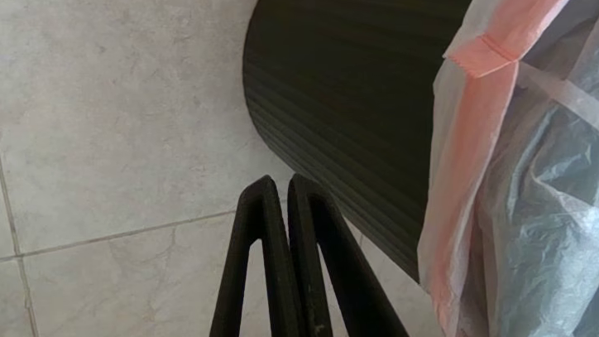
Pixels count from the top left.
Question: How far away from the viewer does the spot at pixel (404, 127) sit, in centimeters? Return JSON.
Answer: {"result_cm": 24.3}

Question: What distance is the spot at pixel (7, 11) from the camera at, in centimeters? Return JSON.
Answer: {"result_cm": 29.9}

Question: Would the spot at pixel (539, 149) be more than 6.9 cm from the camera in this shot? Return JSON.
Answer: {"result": true}

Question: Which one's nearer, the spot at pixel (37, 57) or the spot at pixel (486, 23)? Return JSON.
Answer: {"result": "spot at pixel (486, 23)"}

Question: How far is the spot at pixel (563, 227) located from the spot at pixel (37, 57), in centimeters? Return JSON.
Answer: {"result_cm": 29.2}

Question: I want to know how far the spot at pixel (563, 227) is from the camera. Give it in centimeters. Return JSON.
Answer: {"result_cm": 16.4}

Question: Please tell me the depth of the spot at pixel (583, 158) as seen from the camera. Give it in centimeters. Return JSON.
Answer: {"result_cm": 15.9}

